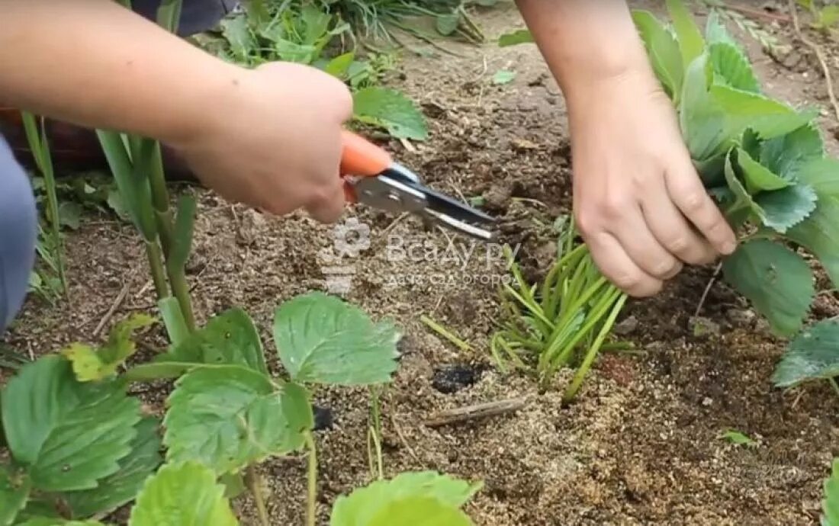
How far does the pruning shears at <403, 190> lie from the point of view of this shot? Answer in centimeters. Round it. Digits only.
114
